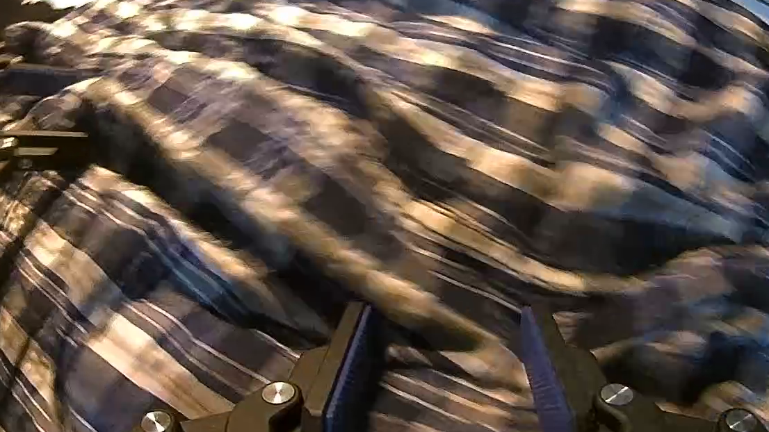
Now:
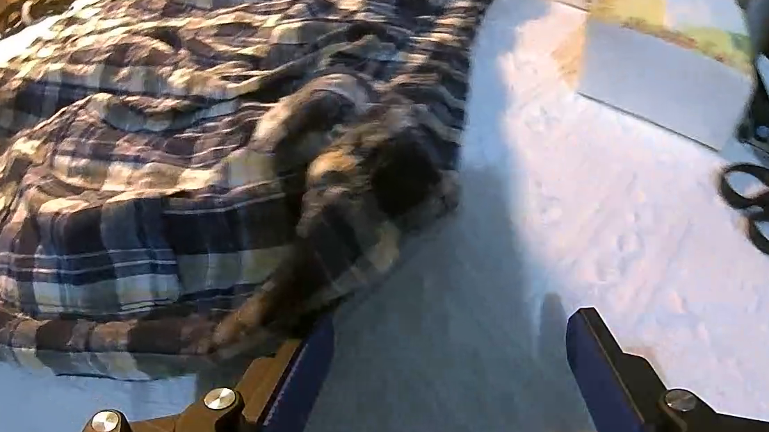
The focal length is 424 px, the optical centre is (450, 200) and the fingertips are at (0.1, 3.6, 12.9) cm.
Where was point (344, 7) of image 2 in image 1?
[646, 98]
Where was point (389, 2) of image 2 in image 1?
[735, 145]
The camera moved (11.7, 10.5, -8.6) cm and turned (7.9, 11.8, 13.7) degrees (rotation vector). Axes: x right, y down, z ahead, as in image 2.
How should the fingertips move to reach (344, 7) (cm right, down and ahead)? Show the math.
Same point in image 1: (646, 98)
Lens distortion: too large to triangulate
Depth by eye ~ 26.7 cm
Right of the camera ~ -7.4 cm
Down from the camera ~ -13.5 cm
From the fingertips = (right, down, depth) - fingertips = (-7.4, -13.5, 26.7) - (0.1, 3.6, 12.9) = (-7.5, -17.1, 13.8) cm
Between the fingers? no
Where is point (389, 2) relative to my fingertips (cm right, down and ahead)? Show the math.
Same point in image 1: (735, 145)
Lens distortion: too large to triangulate
Depth by eye ~ 25.2 cm
Right of the camera ~ -4.0 cm
Down from the camera ~ -12.9 cm
From the fingertips = (right, down, depth) - fingertips = (-4.0, -12.9, 25.2) - (0.1, 3.6, 12.9) = (-4.1, -16.5, 12.3) cm
Between the fingers? no
